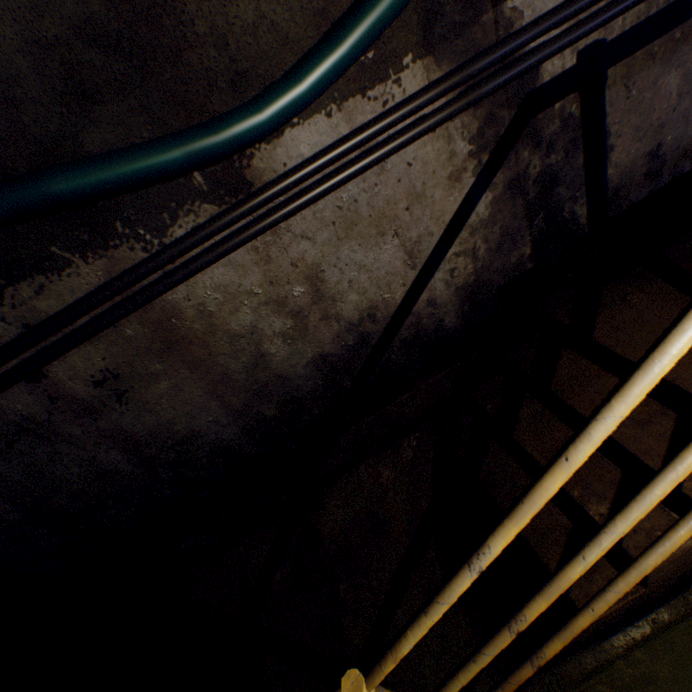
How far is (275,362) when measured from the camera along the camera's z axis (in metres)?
2.07

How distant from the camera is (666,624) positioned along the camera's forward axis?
5.15 ft

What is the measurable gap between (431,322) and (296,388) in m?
0.91

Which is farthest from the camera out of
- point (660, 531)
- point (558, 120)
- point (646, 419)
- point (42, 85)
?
point (558, 120)

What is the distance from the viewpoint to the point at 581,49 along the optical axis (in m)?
1.75

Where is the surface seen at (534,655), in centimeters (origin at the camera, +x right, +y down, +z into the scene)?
(70, 115, 136)

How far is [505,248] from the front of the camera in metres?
2.17

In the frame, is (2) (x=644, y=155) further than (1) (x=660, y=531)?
Yes

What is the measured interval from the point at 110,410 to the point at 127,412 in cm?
8

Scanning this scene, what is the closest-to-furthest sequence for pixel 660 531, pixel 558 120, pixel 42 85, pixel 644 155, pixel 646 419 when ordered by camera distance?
pixel 42 85, pixel 660 531, pixel 646 419, pixel 558 120, pixel 644 155

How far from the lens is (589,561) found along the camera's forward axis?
100 cm

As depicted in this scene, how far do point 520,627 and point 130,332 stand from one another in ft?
6.23

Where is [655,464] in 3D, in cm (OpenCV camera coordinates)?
(116, 44, 139)

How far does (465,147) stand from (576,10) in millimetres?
636

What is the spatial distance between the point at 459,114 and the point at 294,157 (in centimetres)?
80

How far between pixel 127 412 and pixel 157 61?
1572 mm

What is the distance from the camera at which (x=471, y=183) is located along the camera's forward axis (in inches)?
75.2

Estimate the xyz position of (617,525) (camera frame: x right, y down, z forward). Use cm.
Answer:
(71, 47, 97)

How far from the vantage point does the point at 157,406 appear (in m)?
1.98

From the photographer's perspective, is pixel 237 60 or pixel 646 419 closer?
pixel 237 60

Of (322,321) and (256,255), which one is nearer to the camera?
(256,255)

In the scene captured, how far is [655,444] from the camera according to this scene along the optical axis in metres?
1.44

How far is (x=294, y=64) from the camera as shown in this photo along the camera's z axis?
1429mm
